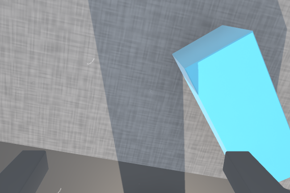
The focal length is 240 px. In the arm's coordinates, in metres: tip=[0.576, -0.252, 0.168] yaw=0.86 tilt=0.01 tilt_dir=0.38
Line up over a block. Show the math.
Block: pixel (240, 98)
Going straight down, the gripper lands at: (135, 91)
Offset right in the image ≈ 0.058 m
Offset up in the image ≈ 0.011 m (measured parallel to the ground, though from here the point appears below the landing spot)
Image right, in the arm's axes = (cos(yaw), sin(yaw)) = (cos(0.86), sin(0.86)) = (0.652, 0.758)
Image up, in the arm's axes = (-sin(yaw), cos(yaw)) = (-0.758, 0.652)
Move = offset right × image right + offset up × image up = 0.058 × (0.652, 0.758) + 0.011 × (-0.758, 0.652) = (0.029, 0.051) m
New position = tip + move = (0.576, -0.252) + (0.029, 0.051) = (0.605, -0.201) m
Length of the move = √(0.029² + 0.051²) = 0.059 m
Already lined up (within 0.02 m)? 0.059 ≥ 0.02, so no
